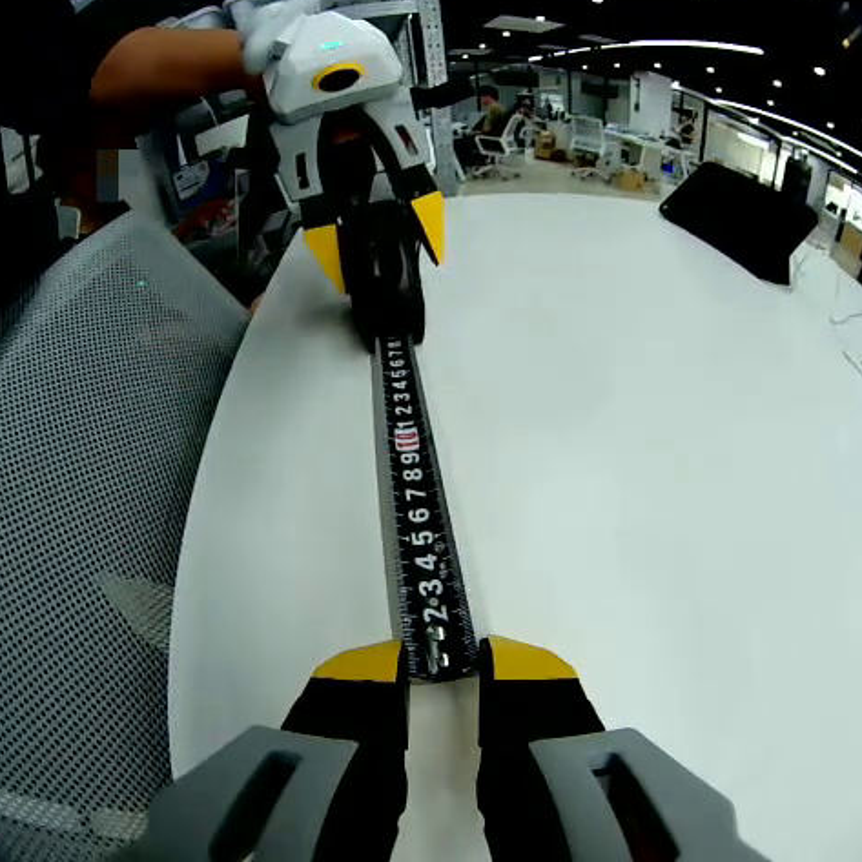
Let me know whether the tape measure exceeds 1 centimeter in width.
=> Yep.
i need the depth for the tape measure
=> Depth: 11.3 centimeters.
